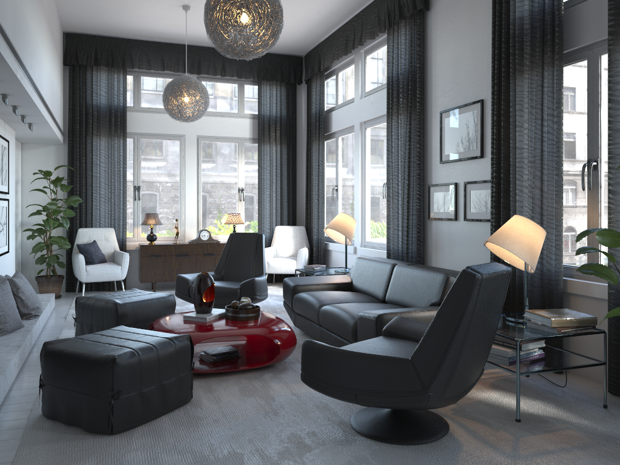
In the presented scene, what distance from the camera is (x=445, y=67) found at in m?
4.78

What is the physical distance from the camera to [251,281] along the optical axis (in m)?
4.86

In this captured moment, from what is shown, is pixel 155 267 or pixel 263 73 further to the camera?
pixel 263 73

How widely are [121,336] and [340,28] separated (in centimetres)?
492

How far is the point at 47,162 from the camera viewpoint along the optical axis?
6.91m

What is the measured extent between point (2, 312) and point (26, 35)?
1980 millimetres

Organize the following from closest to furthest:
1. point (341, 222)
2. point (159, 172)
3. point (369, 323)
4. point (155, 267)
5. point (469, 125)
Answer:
point (369, 323)
point (469, 125)
point (341, 222)
point (155, 267)
point (159, 172)

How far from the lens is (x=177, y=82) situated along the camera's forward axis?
19.1 ft

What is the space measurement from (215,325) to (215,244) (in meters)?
3.70

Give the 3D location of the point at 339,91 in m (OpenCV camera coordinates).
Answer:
(0.39, -1.84, 7.10)

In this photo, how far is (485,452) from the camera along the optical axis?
7.91ft

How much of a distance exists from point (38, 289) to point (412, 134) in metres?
4.64

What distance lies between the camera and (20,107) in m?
4.43

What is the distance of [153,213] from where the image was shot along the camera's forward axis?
6.98 metres

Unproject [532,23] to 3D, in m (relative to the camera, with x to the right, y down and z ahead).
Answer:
(1.50, -1.40, 3.63)

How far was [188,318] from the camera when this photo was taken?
3.73 meters

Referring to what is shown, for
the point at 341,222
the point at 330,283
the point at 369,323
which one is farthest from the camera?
the point at 341,222

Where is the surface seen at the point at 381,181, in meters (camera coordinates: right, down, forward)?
(0.80, -0.57, 6.07)

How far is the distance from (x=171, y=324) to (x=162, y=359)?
0.86 metres

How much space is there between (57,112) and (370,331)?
464 centimetres

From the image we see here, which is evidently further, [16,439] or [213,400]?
[213,400]

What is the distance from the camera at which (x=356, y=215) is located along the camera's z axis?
6.56 metres

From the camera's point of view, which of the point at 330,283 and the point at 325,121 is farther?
the point at 325,121
